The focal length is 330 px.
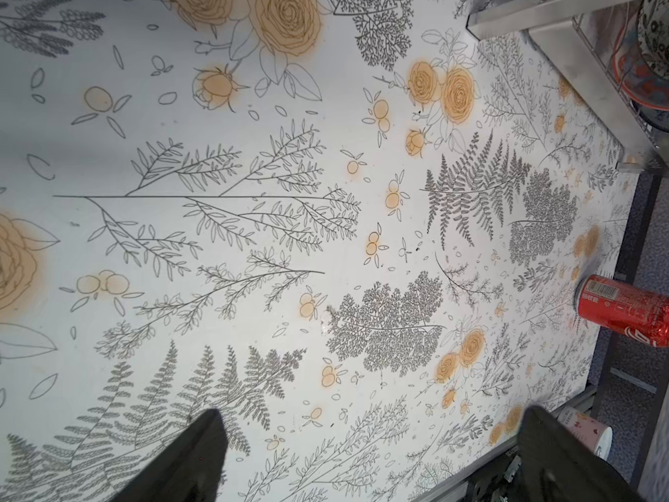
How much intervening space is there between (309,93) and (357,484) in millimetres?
300

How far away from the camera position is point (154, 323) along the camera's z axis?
7.28 inches

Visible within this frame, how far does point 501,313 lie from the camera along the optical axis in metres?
0.37

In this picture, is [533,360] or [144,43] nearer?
[144,43]

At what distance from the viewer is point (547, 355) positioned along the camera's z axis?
18.33 inches

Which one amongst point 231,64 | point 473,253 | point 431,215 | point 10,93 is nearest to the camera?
point 10,93

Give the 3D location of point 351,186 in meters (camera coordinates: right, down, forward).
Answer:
(0.013, -0.041, 0.225)

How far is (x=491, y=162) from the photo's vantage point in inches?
11.68

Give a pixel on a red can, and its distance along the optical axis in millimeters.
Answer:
(629,309), 412 millimeters

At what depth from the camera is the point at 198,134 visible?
0.17 meters

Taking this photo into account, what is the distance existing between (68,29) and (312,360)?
20.7 cm

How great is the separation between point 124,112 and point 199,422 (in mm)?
130

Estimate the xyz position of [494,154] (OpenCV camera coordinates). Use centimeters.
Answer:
(15.0, -8.4, 29.6)

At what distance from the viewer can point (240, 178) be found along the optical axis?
0.617 ft

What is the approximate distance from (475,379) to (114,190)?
1.213 feet

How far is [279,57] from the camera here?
0.18m

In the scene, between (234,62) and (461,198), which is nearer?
(234,62)

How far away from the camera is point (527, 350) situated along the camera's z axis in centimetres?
42.7
